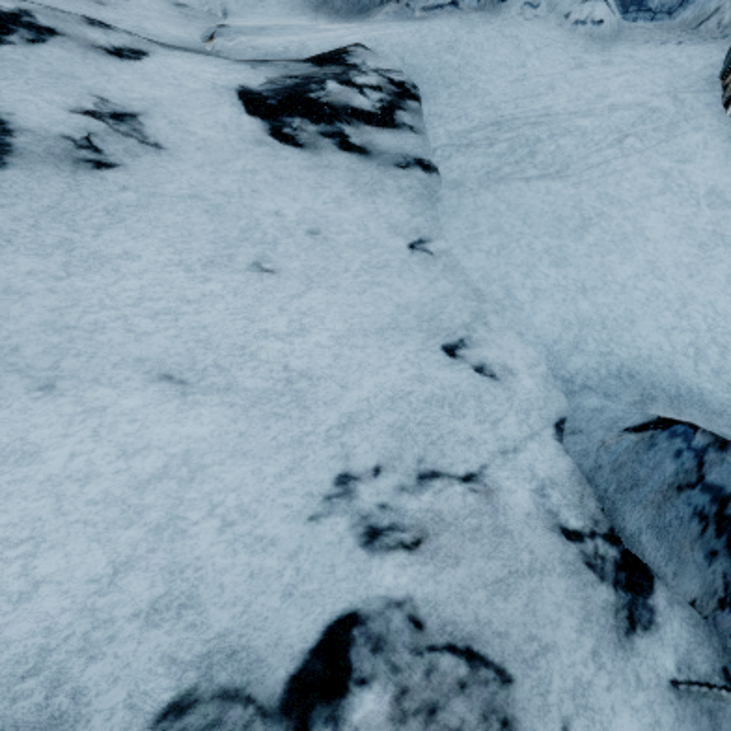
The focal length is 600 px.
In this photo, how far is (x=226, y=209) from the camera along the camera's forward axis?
4340mm

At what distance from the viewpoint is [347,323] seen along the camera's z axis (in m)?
3.53

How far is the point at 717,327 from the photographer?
353cm

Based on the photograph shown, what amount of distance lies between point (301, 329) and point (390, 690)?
2088mm

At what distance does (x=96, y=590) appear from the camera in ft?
6.46

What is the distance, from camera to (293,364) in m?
3.14

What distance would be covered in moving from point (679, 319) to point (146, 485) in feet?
10.4

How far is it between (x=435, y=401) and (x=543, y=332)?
1036 millimetres

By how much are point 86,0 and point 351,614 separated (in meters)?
8.46

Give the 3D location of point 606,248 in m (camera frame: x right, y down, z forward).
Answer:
(1.75, -0.82, 4.24)

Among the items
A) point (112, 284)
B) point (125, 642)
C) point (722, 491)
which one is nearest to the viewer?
point (125, 642)

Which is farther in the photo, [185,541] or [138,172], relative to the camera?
[138,172]

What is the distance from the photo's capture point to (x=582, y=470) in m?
2.72

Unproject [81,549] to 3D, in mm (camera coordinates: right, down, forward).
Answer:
(-938, 630, 2092)

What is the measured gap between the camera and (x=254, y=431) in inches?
105

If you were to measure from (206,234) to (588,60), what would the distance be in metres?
5.10

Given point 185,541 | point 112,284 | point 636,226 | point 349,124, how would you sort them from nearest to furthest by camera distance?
point 185,541 → point 112,284 → point 636,226 → point 349,124

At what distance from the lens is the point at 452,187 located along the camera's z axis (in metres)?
5.20

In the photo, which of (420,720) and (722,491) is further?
(722,491)

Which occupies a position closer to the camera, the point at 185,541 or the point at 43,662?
the point at 43,662

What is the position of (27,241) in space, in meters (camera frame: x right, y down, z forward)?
(-1.73, -0.61, 3.55)

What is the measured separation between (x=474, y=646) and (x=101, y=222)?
3.22 metres

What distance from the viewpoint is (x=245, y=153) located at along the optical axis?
5.03 m
